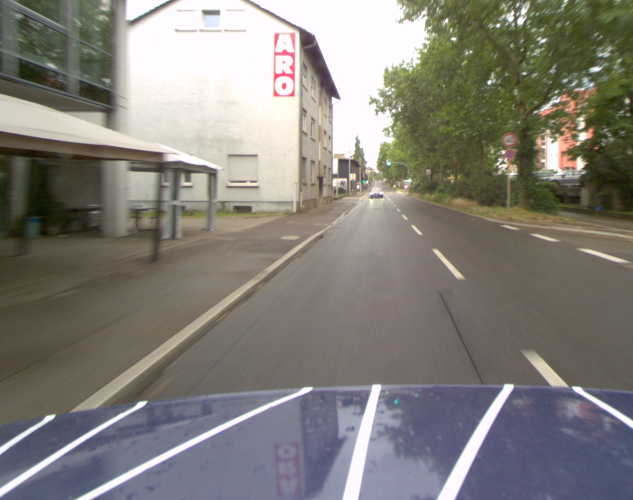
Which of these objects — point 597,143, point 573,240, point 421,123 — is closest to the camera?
point 573,240

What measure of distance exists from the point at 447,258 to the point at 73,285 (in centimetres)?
692

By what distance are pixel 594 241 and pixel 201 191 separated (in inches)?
766

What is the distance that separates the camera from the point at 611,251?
8.68 metres

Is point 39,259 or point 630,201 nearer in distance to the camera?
point 39,259

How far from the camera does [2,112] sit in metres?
5.95

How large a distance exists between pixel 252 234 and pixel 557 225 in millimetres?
10731

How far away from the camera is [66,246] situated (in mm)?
10651

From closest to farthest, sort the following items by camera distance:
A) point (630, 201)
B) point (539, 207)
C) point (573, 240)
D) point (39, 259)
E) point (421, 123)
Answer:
point (39, 259) < point (573, 240) < point (539, 207) < point (630, 201) < point (421, 123)

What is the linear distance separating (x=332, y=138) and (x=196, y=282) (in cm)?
3108

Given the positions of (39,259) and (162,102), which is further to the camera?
(162,102)

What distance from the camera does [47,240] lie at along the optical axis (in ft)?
38.7

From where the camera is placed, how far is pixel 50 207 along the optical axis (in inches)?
460

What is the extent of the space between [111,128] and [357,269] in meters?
7.35

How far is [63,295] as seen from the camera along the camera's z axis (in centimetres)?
644

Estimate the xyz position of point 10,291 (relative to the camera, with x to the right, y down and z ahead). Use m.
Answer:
(-4.46, 0.53, 6.80)

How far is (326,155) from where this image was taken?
3233 centimetres

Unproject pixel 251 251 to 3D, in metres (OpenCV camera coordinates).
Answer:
(-1.51, -0.01, 10.22)

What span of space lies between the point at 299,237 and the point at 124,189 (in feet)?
16.3

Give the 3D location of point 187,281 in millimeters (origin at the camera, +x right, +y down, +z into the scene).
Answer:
(-2101, 481, 7219)

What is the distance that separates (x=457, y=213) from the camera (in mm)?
21784

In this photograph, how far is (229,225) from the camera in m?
17.0
